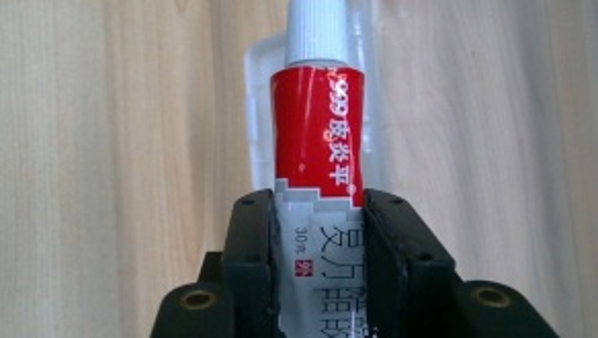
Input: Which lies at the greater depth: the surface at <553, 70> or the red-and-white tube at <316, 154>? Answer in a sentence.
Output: Seen from the camera, of the surface at <553, 70> and the red-and-white tube at <316, 154> the further one is the surface at <553, 70>.
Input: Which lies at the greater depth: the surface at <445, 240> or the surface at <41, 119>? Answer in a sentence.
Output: Seen from the camera, of the surface at <445, 240> and the surface at <41, 119> the further one is the surface at <445, 240>.
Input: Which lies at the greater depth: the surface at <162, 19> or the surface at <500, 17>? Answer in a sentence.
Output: Seen from the camera, of the surface at <162, 19> and the surface at <500, 17> the further one is the surface at <500, 17>.
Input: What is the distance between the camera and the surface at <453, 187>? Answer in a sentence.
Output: The distance between the lens and the surface at <453, 187> is 27.7 cm.
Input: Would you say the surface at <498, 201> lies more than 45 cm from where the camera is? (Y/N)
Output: N
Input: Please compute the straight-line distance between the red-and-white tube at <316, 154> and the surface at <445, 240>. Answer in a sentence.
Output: The direct distance between the red-and-white tube at <316, 154> and the surface at <445, 240> works out to 20.5 cm.
